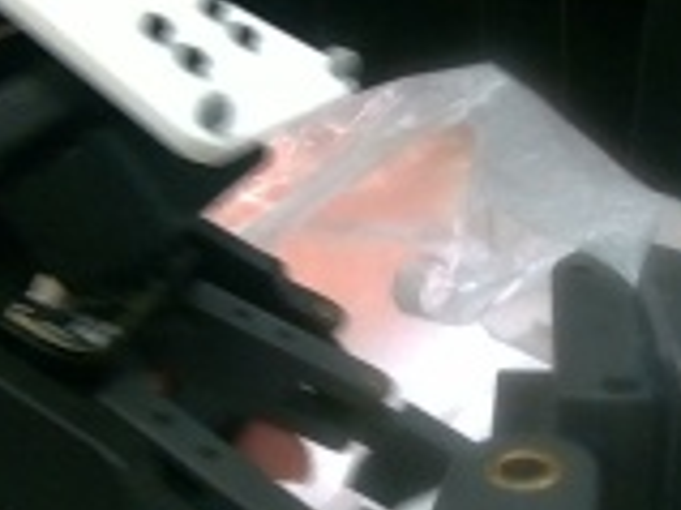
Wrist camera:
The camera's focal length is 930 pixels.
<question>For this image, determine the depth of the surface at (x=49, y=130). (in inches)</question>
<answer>6.0 inches</answer>
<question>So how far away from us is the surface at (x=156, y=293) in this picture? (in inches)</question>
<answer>7.6 inches</answer>
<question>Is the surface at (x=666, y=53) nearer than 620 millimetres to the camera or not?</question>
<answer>nope</answer>
